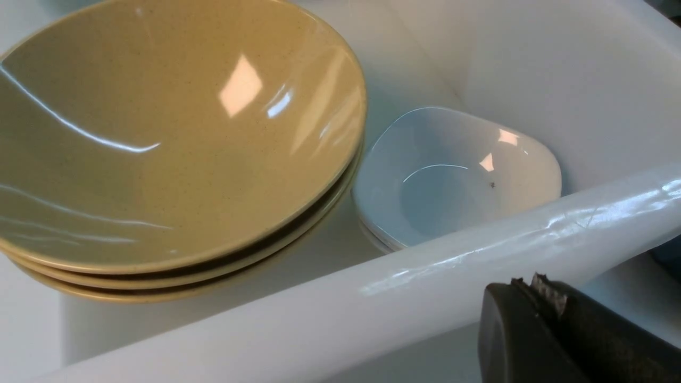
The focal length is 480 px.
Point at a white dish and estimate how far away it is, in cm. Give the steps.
Location: (453, 176)
Edges: (354, 196), (536, 140)
Size in the image = sqrt((536 - 354)^2 + (196 - 140)^2) = 190 px
Physical size ≈ 12.4 cm
Depth = focal length * physical size / size in the image = 480 * 12.4 / 190 = 31.3 cm
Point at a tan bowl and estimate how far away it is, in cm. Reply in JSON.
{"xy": [159, 132], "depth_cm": 33.5}
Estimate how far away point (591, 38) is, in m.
0.26
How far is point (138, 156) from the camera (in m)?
0.33
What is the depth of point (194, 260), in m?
0.20
